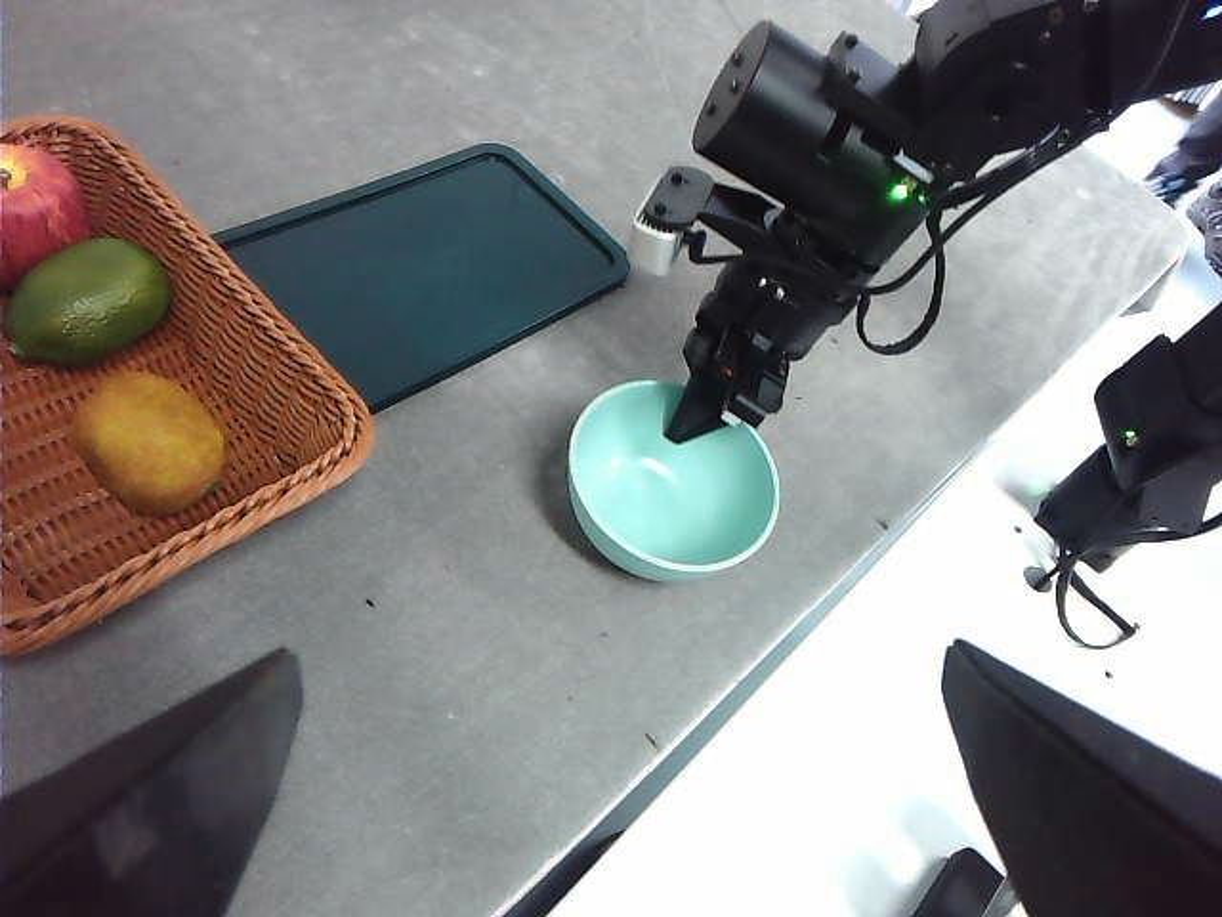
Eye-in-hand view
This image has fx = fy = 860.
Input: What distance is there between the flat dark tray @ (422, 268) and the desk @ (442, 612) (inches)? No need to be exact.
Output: They're about 10 in apart.
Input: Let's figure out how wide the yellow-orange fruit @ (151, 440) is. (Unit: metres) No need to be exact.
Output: Best guess: 0.07 m.
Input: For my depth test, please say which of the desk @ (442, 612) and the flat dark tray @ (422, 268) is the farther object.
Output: The flat dark tray lies farther out.
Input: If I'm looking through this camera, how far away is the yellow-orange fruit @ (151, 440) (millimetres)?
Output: Its depth is about 402 mm.
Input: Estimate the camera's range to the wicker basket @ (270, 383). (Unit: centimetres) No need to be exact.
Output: Depth: 45 cm.
